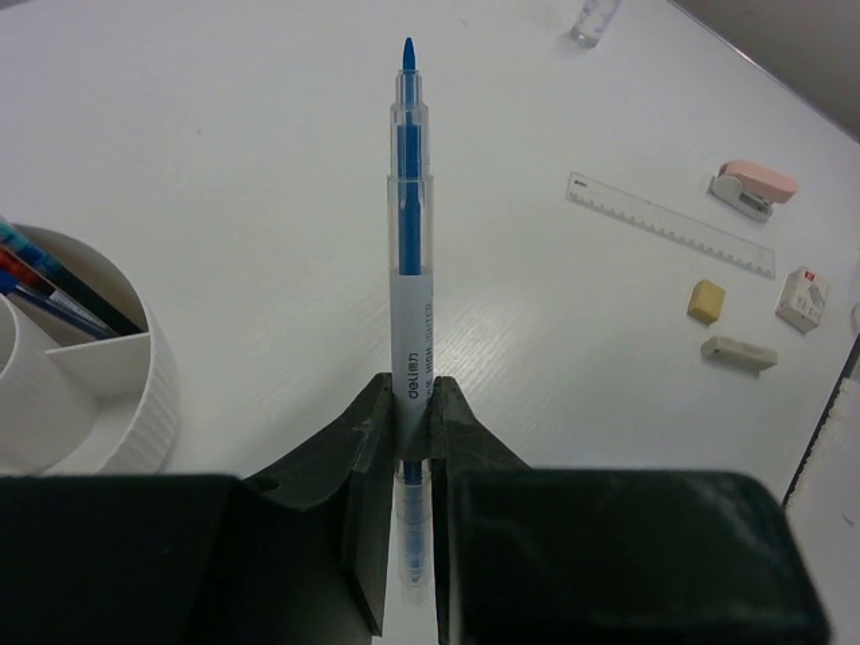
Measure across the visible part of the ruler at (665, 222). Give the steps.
Physical size ≈ 21.0 cm
Opposite edges: (567, 184), (775, 266)
Size in the image = √((775 − 567)² + (266 − 184)²) = 224 px
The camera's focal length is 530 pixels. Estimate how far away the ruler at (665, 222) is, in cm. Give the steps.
Depth = focal length × physical size / size in the image = 530 × 21.0 / 224 = 49.7 cm
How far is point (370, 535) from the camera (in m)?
0.094
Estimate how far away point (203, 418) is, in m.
0.317
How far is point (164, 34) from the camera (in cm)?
44.2
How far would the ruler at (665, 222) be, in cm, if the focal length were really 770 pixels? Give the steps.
Depth = focal length × physical size / size in the image = 770 × 21.0 / 224 = 72.2 cm
